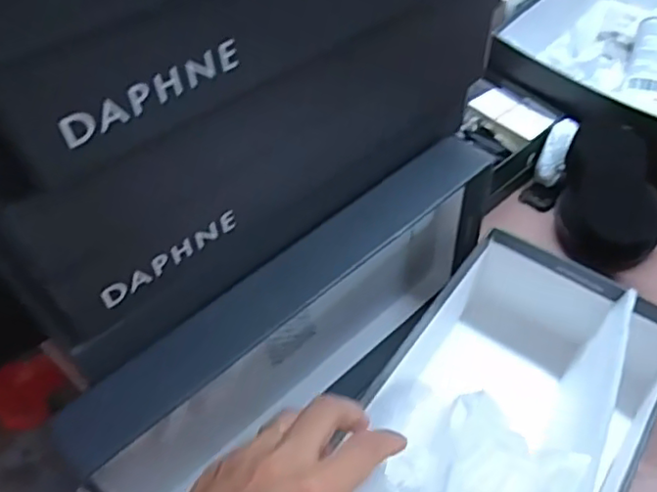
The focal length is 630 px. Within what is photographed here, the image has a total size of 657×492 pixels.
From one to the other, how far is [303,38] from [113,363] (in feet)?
0.612

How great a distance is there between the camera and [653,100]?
65.1cm

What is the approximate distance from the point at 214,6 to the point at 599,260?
0.404 metres

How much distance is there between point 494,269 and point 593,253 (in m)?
0.083

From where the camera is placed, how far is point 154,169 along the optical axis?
269 millimetres

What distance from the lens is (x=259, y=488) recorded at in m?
0.276

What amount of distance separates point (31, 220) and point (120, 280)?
61mm

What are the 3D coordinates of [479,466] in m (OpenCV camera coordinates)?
(0.082, 0.119, 0.338)

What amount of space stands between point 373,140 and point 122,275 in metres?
0.164

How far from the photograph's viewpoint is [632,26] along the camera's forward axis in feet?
2.480

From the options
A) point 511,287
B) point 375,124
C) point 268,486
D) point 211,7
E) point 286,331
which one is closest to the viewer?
point 211,7

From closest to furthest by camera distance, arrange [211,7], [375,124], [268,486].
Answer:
1. [211,7]
2. [268,486]
3. [375,124]

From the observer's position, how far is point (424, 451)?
390mm

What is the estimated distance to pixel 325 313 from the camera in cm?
46.3

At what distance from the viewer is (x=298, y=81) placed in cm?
29.6

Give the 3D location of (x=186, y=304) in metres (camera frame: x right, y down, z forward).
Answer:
(-0.075, 0.031, 0.347)

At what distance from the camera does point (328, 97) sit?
0.320 m

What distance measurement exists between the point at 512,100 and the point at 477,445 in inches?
15.49

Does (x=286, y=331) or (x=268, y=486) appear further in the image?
(x=286, y=331)

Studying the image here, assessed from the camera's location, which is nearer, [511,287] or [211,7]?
[211,7]

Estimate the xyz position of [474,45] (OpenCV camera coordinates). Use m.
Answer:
(0.094, -0.129, 0.394)

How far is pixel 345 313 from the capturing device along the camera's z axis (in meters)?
0.483
